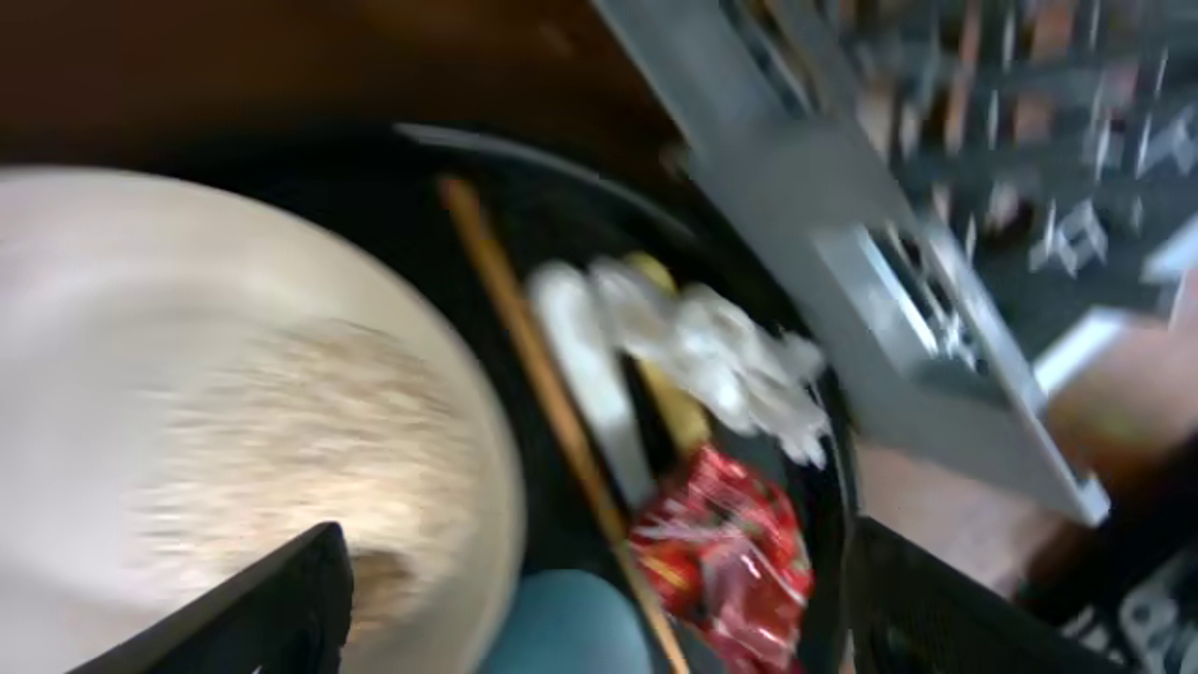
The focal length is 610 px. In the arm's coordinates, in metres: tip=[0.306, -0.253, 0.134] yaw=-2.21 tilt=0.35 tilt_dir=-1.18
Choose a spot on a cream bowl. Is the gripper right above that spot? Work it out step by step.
Cream bowl: pixel (169, 298)
Going straight down, the gripper lands at: (534, 373)
Error right in the image ≈ -0.116 m
Error up in the image ≈ 0.029 m
Image right, in the arm's axes = (cos(yaw), sin(yaw)) = (cos(-2.21), sin(-2.21)) = (-0.597, -0.803)
Image up, in the arm's axes = (-sin(yaw), cos(yaw)) = (0.803, -0.597)
Move = error right · image right + error up · image up = -0.116 · (-0.597, -0.803) + 0.029 · (0.803, -0.597) = (0.093, 0.076) m
Target = tip + move = (0.306, -0.253) + (0.093, 0.076) = (0.399, -0.177) m
Distance to move = √(0.093² + 0.076²) = 0.120 m
Lined up (within 0.02 m)? 0.120 ≥ 0.02, so no
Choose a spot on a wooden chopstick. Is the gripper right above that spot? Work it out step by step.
Wooden chopstick: pixel (556, 399)
Going straight down, the gripper lands at: (534, 373)
Error right in the image ≈ 0.009 m
Error up in the image ≈ -0.010 m
Image right, in the arm's axes = (cos(yaw), sin(yaw)) = (cos(-2.21), sin(-2.21)) = (-0.597, -0.803)
Image up, in the arm's axes = (-sin(yaw), cos(yaw)) = (0.803, -0.597)
Move = error right · image right + error up · image up = 0.009 · (-0.597, -0.803) + (-0.010) · (0.803, -0.597) = (-0.013, -0.001) m
Target = tip + move = (0.306, -0.253) + (-0.013, -0.001) = (0.293, -0.254) m
Distance to move = √((-0.013)² + (-0.001)²) = 0.013 m
Lined up (within 0.02 m)? 0.013 < 0.02, so yes
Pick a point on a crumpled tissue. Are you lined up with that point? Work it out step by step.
Crumpled tissue: pixel (721, 356)
Going straight down, the gripper lands at: (534, 373)
Error right in the image ≈ 0.065 m
Error up in the image ≈ 0.008 m
Image right, in the arm's axes = (cos(yaw), sin(yaw)) = (cos(-2.21), sin(-2.21)) = (-0.597, -0.803)
Image up, in the arm's axes = (-sin(yaw), cos(yaw)) = (0.803, -0.597)
Move = error right · image right + error up · image up = 0.065 · (-0.597, -0.803) + 0.008 · (0.803, -0.597) = (-0.032, -0.057) m
Target = tip + move = (0.306, -0.253) + (-0.032, -0.057) = (0.274, -0.310) m
Distance to move = √((-0.032)² + (-0.057)²) = 0.065 m
Lined up (within 0.02 m)? 0.065 ≥ 0.02, so no
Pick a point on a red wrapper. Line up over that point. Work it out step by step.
Red wrapper: pixel (721, 551)
Going straight down, the gripper lands at: (534, 373)
Error right in the image ≈ 0.071 m
Error up in the image ≈ -0.070 m
Image right, in the arm's axes = (cos(yaw), sin(yaw)) = (cos(-2.21), sin(-2.21)) = (-0.597, -0.803)
Image up, in the arm's axes = (-sin(yaw), cos(yaw)) = (0.803, -0.597)
Move = error right · image right + error up · image up = 0.071 · (-0.597, -0.803) + (-0.070) · (0.803, -0.597) = (-0.099, -0.015) m
Target = tip + move = (0.306, -0.253) + (-0.099, -0.015) = (0.207, -0.268) m
Distance to move = √((-0.099)² + (-0.015)²) = 0.100 m
Lined up before moving (within 0.02 m)? 0.100 ≥ 0.02, so no
